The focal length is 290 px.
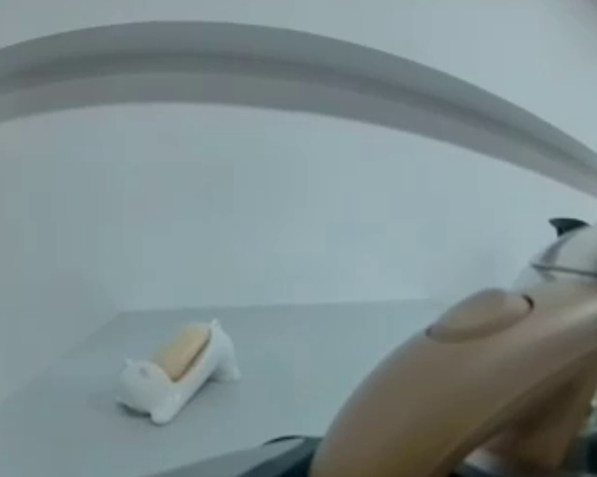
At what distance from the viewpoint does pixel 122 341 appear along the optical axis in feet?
1.761

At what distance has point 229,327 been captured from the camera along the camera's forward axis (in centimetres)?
61.7

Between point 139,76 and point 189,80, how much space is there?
138 mm

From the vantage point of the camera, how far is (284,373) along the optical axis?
15.56 inches

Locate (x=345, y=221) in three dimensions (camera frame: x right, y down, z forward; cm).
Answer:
(13.5, -5.3, 84.8)

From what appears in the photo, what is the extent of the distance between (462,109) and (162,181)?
3.210 ft

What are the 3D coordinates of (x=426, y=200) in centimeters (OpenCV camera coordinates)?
(41.3, -13.8, 89.1)

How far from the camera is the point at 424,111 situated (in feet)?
2.894

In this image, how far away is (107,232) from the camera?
0.738 metres

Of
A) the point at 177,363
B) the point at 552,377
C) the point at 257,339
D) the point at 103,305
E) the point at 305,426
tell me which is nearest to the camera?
the point at 552,377

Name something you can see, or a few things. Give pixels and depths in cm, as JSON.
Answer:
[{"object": "tan handle", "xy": [417, 453], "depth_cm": 4.7}]

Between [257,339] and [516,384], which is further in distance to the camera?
[257,339]

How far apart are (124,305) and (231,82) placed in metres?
0.662

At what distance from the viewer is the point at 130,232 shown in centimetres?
75.0

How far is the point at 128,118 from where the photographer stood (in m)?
0.743

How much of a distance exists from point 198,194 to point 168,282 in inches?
9.68

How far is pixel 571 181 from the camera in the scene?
1029mm
